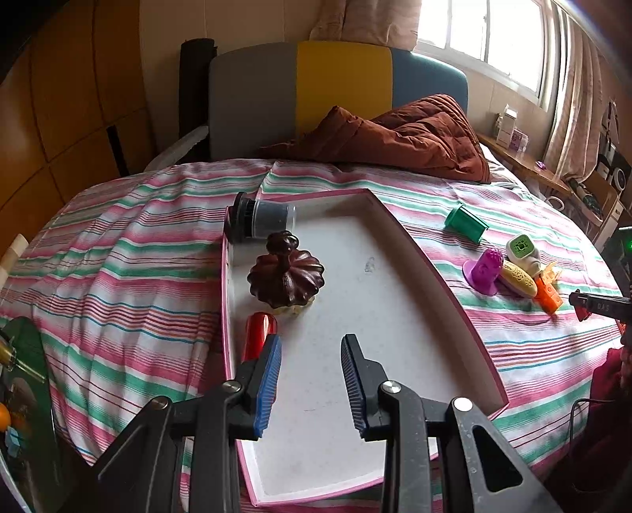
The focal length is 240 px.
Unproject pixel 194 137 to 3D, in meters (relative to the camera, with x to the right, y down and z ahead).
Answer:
(-0.438, -0.523, 0.734)

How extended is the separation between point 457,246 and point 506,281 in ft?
0.275

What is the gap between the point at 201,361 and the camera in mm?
171

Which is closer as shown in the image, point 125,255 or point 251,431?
point 251,431

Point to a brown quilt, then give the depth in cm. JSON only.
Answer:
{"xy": [395, 134], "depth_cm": 38.7}

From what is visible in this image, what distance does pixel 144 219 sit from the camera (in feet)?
1.046

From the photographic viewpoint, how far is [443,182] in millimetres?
415

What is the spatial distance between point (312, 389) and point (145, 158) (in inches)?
55.93

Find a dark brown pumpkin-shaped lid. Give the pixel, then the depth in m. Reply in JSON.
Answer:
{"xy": [284, 276], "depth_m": 0.187}

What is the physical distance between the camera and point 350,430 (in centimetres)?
14.2

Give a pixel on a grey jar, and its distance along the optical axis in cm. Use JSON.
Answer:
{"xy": [263, 217], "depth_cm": 24.1}

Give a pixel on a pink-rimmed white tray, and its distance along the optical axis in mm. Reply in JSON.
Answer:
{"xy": [431, 272], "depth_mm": 209}

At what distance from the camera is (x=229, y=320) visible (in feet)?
0.609

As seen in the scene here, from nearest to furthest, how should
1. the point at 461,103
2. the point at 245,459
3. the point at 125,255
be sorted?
the point at 245,459, the point at 125,255, the point at 461,103

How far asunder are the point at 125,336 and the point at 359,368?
0.755 ft

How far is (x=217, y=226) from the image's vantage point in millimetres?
300

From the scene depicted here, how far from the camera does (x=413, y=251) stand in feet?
0.760

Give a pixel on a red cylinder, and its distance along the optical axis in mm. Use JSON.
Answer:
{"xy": [257, 336], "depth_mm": 170}

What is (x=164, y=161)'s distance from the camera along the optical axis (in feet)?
1.896

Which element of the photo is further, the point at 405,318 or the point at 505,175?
the point at 505,175

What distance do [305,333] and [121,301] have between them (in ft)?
0.706

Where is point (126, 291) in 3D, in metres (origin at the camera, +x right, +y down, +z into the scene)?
(-0.219, 0.019, 0.229)
